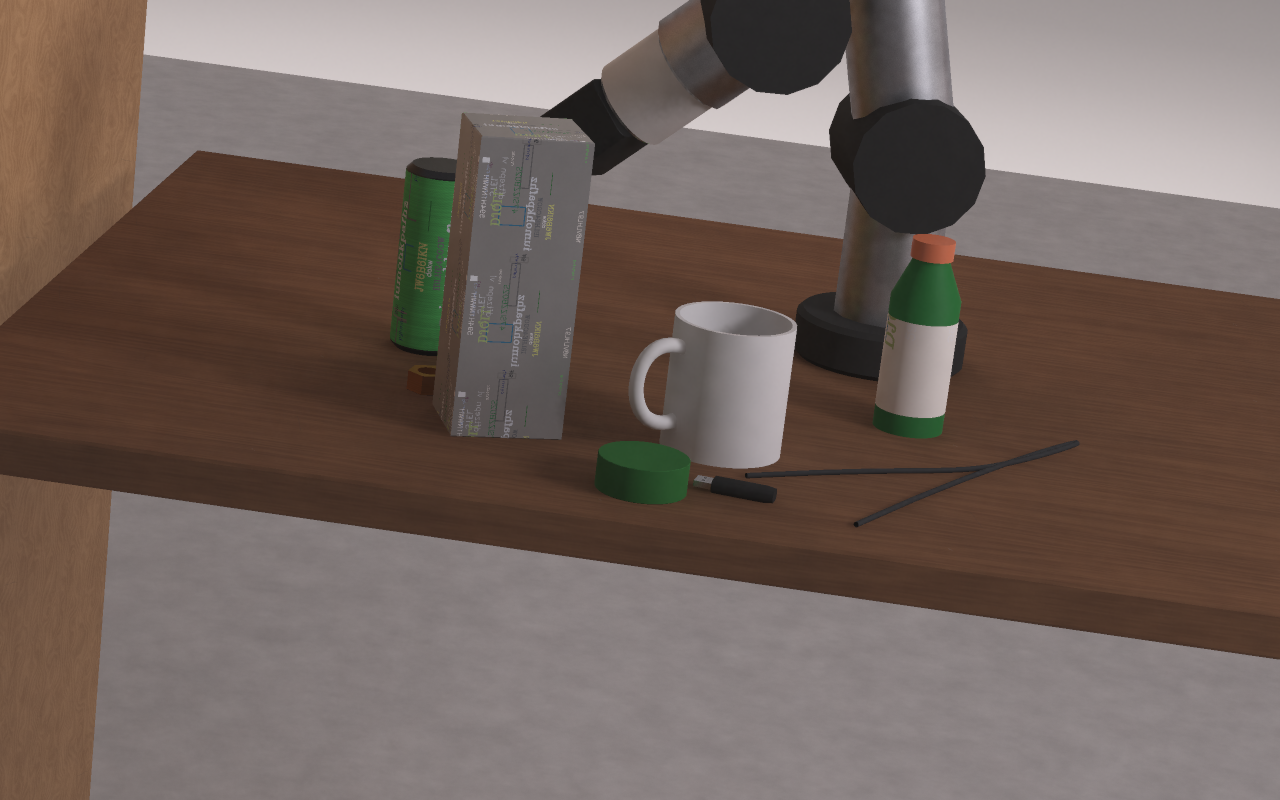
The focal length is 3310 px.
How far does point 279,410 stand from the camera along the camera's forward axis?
2.190m

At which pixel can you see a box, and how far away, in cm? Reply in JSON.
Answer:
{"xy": [512, 276], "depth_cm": 215.4}

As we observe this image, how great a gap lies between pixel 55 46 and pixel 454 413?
22.94 inches

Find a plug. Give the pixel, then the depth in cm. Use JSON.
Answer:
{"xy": [737, 488], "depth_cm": 212.1}

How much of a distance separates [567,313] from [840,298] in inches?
13.44

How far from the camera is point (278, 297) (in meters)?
2.450

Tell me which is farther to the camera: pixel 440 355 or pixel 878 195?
pixel 878 195

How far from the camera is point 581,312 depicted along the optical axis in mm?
2506

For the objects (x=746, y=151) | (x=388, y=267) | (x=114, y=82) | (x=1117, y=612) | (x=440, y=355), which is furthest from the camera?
(x=746, y=151)

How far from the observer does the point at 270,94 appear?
6714mm

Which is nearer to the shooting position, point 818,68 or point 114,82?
point 818,68

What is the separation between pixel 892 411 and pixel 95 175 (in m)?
0.798

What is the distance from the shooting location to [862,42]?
2378mm

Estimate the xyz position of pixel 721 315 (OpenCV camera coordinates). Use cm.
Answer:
(5.5, -5.7, 223.3)

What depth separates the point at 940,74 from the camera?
2.388m

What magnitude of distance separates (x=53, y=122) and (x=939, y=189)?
0.707 m

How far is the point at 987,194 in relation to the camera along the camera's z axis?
6.594 meters

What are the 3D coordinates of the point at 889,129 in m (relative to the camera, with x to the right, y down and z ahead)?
(0.179, -0.194, 2.370)

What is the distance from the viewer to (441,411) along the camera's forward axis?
2.209 meters
